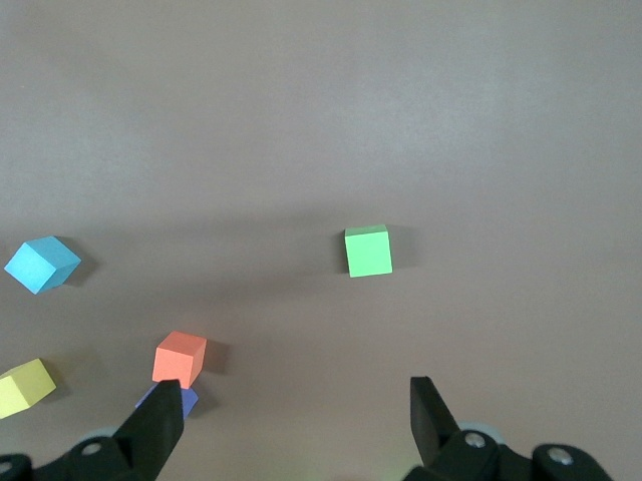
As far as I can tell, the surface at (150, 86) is 22.9 inches from the camera.
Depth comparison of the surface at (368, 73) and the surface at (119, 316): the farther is the surface at (119, 316).
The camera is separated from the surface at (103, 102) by 23.3 inches.
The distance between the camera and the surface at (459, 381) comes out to 25.1 inches.
